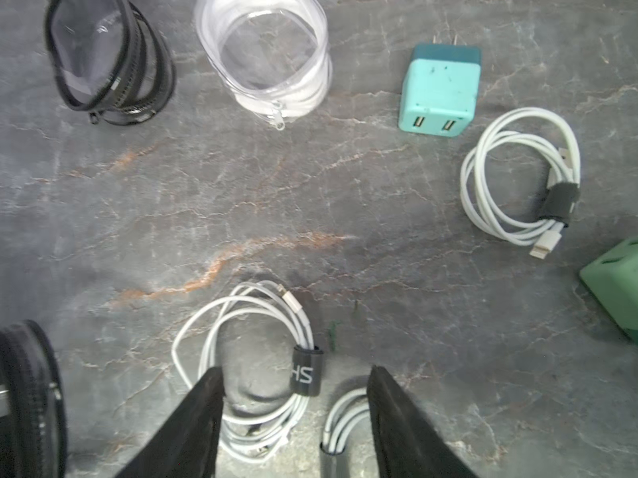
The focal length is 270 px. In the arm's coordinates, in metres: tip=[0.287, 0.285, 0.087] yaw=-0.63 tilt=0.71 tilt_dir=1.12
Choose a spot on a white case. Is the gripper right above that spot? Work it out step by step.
White case: at (266, 53)
Going straight down, the gripper lands at: (311, 353)
Offset right in the image ≈ -0.035 m
Offset up in the image ≈ 0.208 m
Image right, in the arm's axes = (cos(yaw), sin(yaw)) = (cos(-0.63), sin(-0.63)) = (0.808, -0.589)
Image up, in the arm's axes = (-sin(yaw), cos(yaw)) = (0.589, 0.808)
Move = offset right · image right + offset up · image up = -0.035 · (0.808, -0.589) + 0.208 · (0.589, 0.808) = (0.094, 0.189) m
New position = tip + move = (0.287, 0.285) + (0.094, 0.189) = (0.381, 0.474) m
Length of the move = √(0.094² + 0.189²) = 0.211 m
Lined up (within 0.02 m)? 0.211 ≥ 0.02, so no
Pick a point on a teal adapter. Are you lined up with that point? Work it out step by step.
Teal adapter: at (439, 95)
Going straight down, the gripper lands at: (311, 353)
Offset right in the image ≈ 0.080 m
Offset up in the image ≈ 0.141 m
Image right, in the arm's axes = (cos(yaw), sin(yaw)) = (cos(-0.63), sin(-0.63)) = (0.808, -0.589)
Image up, in the arm's axes = (-sin(yaw), cos(yaw)) = (0.589, 0.808)
Move = offset right · image right + offset up · image up = 0.080 · (0.808, -0.589) + 0.141 · (0.589, 0.808) = (0.148, 0.067) m
New position = tip + move = (0.287, 0.285) + (0.148, 0.067) = (0.435, 0.352) m
Length of the move = √(0.148² + 0.067²) = 0.162 m
Lined up (within 0.02 m)? 0.162 ≥ 0.02, so no
